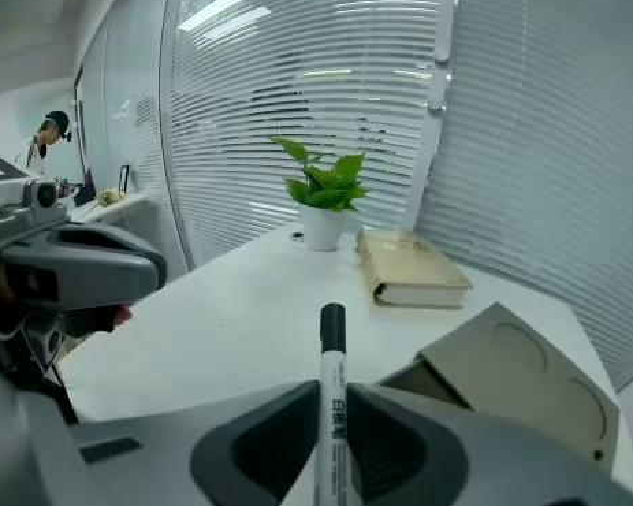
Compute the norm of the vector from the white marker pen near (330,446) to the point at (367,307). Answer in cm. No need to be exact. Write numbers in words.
Twenty-two centimetres.

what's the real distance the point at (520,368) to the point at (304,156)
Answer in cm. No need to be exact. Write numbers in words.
Forty-four centimetres.

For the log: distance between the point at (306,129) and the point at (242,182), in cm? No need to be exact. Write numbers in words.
Twenty-eight centimetres.

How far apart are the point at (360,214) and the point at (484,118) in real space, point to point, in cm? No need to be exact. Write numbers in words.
Thirty-six centimetres.

